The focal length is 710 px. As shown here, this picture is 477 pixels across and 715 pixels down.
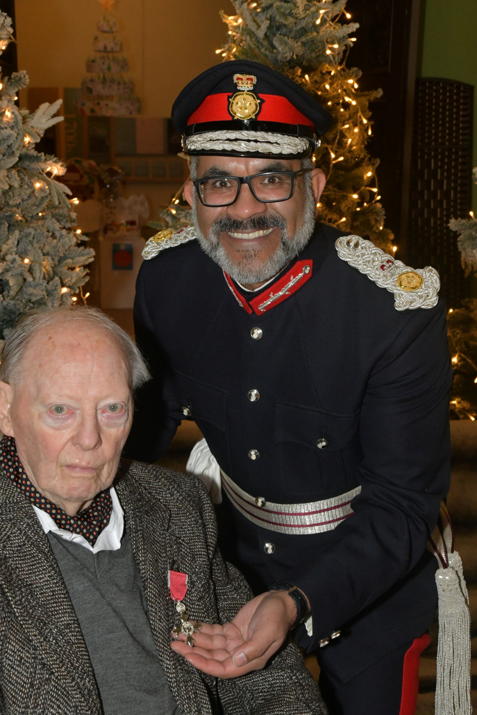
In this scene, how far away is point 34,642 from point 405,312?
1.06 m

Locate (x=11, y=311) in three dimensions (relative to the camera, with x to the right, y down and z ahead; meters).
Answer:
(-0.95, -0.19, 2.99)

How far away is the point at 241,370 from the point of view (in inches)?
72.2

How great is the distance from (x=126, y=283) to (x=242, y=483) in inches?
240

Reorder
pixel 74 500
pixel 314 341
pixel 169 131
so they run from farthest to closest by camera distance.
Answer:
1. pixel 169 131
2. pixel 314 341
3. pixel 74 500

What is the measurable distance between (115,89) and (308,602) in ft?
25.4

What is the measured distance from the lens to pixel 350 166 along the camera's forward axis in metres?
3.79

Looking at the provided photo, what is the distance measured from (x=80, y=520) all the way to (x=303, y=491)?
0.59 metres

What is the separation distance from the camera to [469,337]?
12.2ft

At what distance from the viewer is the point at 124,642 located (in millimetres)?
1410

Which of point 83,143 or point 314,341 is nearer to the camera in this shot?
point 314,341

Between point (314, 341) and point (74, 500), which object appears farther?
point (314, 341)

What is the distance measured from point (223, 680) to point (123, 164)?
24.2 ft

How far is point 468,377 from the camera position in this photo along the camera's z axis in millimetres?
3958

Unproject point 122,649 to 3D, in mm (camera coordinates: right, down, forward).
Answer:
(-228, 574, 1402)

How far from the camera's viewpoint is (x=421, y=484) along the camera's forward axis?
1.68 meters

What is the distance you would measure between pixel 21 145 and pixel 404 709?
247 centimetres

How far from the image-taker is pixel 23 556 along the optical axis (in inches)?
52.9

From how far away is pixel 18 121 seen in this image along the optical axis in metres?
2.91

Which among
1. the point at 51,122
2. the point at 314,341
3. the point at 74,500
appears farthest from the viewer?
the point at 51,122

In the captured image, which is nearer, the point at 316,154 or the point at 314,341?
the point at 314,341

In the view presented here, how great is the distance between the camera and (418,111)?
488cm

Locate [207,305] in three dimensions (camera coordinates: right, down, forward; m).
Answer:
(-0.08, -0.14, 1.94)
